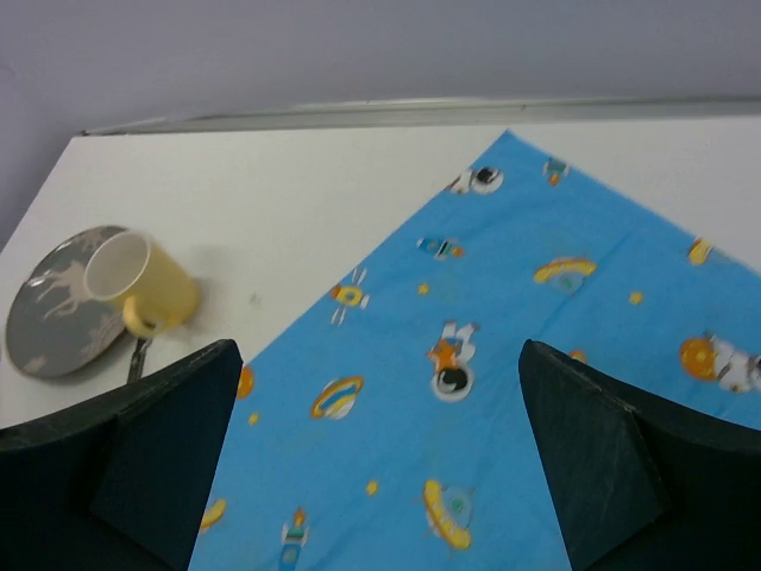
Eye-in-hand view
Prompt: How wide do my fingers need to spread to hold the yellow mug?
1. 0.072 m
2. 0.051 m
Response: 1

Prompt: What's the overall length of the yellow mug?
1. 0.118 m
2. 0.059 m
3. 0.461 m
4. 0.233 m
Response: 1

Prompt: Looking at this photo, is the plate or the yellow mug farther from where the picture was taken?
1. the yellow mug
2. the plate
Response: 2

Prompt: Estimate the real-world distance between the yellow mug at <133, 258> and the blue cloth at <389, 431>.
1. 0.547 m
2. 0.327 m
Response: 2

